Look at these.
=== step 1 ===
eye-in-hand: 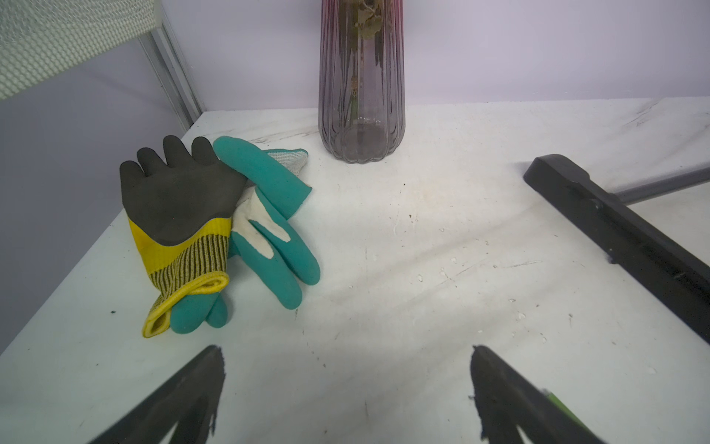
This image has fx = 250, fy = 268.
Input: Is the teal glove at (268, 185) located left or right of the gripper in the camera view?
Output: Left
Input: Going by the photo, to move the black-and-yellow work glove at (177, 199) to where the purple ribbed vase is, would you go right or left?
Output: Right
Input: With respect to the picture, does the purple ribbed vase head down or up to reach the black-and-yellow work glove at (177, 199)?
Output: Down
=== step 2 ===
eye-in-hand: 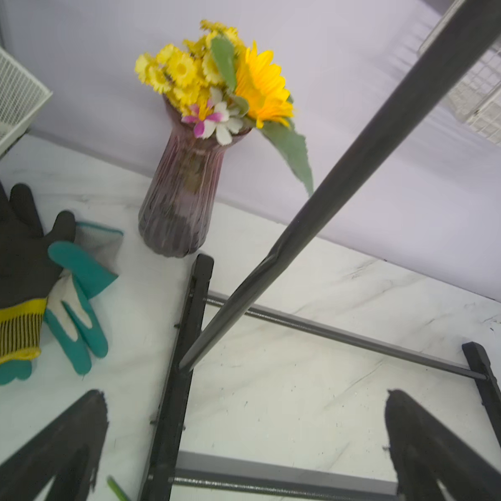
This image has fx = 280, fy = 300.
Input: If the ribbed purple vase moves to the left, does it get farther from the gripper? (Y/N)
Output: Y
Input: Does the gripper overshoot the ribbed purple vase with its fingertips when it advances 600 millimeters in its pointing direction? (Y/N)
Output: Y
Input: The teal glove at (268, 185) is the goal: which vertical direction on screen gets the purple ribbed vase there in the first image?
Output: Down
